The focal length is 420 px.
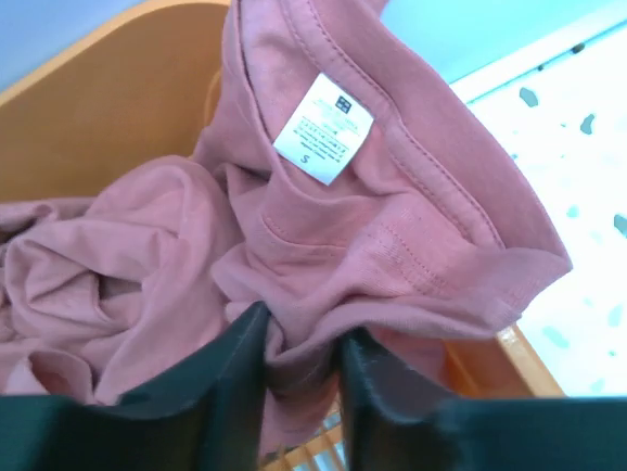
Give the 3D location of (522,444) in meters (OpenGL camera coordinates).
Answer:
(0.016, -0.016, -0.030)

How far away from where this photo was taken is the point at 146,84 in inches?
9.37

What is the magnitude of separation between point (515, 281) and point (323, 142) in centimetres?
6.9

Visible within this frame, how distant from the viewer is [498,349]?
0.136 meters

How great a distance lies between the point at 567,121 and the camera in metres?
0.312

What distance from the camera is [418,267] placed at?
121 millimetres

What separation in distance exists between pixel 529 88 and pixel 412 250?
27.6cm

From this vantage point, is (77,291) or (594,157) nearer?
(77,291)

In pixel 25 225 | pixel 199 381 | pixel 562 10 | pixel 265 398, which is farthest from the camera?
pixel 562 10

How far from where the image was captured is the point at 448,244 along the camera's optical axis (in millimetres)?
123

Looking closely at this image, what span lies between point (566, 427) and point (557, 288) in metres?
0.293

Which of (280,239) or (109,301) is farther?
(109,301)

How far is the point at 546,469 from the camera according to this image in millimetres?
29

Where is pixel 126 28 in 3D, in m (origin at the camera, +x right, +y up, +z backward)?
(-0.091, 0.101, -0.209)

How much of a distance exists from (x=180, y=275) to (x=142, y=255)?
0.029 meters

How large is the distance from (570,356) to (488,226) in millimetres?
206

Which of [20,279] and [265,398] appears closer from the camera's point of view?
[265,398]

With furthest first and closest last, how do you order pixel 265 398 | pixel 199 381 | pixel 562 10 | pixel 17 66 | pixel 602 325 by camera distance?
pixel 562 10
pixel 602 325
pixel 17 66
pixel 265 398
pixel 199 381

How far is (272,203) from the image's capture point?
0.142 m

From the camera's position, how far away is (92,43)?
8.24 inches

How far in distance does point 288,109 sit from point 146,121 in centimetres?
16.0

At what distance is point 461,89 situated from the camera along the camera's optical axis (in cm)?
34.0

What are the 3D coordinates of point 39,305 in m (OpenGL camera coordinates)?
(-0.138, -0.035, -0.215)
